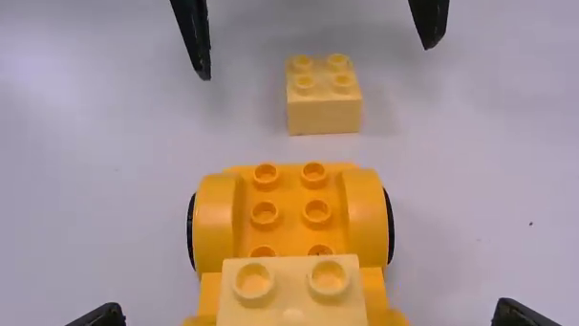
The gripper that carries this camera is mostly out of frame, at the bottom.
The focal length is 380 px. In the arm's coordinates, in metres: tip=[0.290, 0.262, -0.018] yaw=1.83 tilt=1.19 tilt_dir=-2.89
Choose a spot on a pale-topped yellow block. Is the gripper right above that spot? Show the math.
Pale-topped yellow block: pixel (323, 92)
Going straight down, the gripper lands at: (309, 322)
Gap right in the image ~ 0.006 m
Gap up in the image ~ 0.101 m
Image right, in the arm's axes = (cos(yaw), sin(yaw)) = (cos(1.83), sin(1.83)) = (-0.256, 0.967)
Image up, in the arm's axes = (-sin(yaw), cos(yaw)) = (-0.967, -0.256)
Move = gap right * image right + gap up * image up = 0.006 * (-0.256, 0.967) + 0.101 * (-0.967, -0.256) = (-0.099, -0.020) m
New position = tip + move = (0.290, 0.262) + (-0.099, -0.020) = (0.191, 0.242) m
Distance to move = sqrt((-0.099)**2 + (-0.020)**2) = 0.101 m
Lined up (within 0.02 m)? 0.101 >= 0.02, so no
